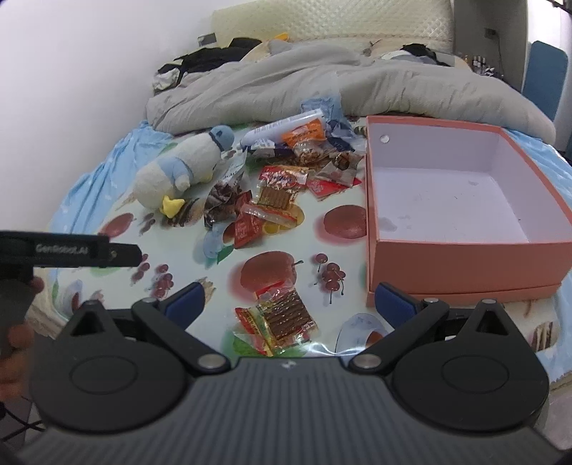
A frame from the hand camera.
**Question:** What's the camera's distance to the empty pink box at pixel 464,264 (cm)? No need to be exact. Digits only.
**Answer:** 23

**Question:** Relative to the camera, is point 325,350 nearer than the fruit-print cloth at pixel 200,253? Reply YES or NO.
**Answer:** YES

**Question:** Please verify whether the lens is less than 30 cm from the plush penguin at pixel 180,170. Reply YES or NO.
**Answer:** NO

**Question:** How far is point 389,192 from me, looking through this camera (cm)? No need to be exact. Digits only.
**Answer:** 47

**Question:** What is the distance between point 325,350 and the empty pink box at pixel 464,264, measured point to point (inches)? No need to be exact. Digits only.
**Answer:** 7

